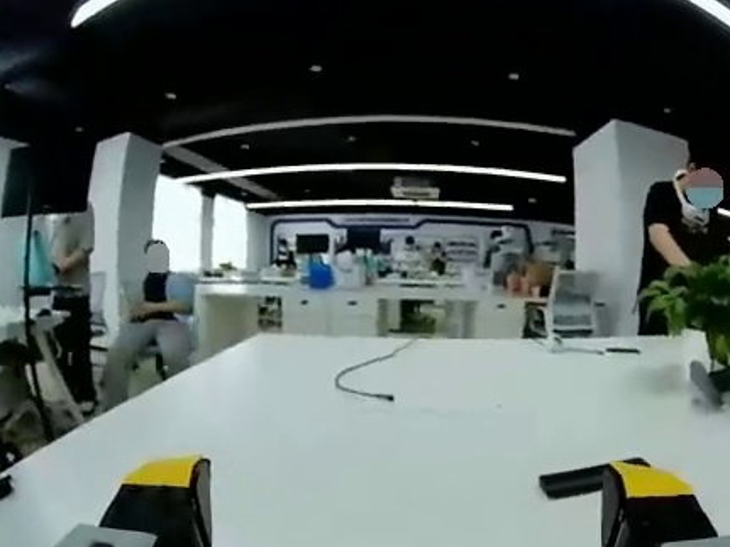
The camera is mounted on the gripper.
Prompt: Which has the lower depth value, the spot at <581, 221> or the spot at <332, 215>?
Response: The spot at <581, 221>.

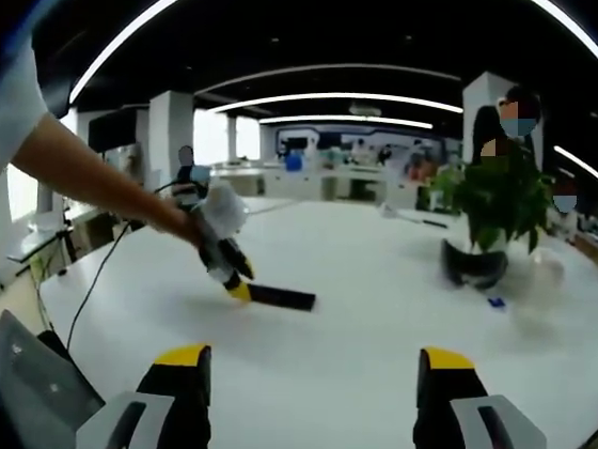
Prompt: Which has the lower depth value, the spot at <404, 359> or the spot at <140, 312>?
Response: The spot at <404, 359>.

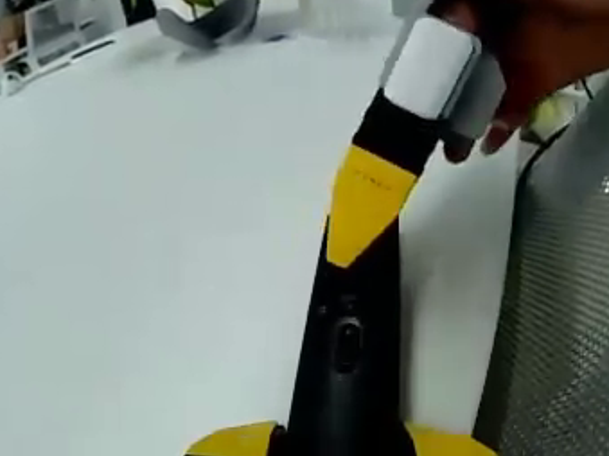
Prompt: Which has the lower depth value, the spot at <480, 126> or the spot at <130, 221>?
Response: The spot at <480, 126>.

